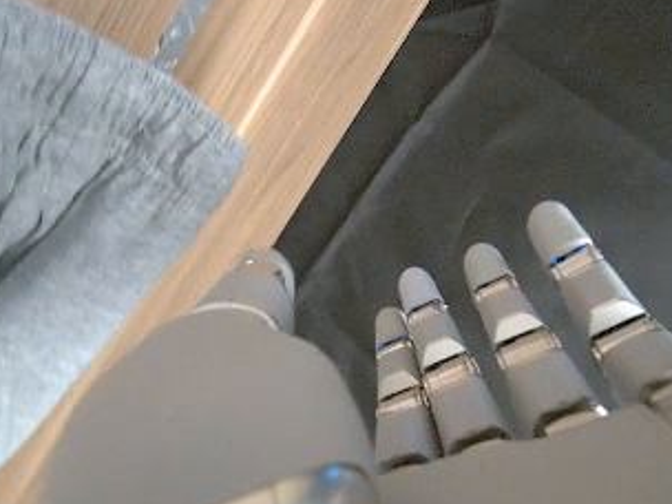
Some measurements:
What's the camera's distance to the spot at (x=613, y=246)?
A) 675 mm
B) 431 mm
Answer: B) 431 mm
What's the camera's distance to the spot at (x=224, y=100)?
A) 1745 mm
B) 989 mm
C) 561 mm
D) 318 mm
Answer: D) 318 mm
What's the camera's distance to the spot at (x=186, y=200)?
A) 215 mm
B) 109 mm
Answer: A) 215 mm
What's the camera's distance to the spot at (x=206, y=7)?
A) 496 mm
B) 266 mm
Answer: B) 266 mm
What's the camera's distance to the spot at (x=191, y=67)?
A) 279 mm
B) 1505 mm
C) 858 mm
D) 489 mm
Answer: A) 279 mm
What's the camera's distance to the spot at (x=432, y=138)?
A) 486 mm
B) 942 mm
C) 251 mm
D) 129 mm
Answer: A) 486 mm
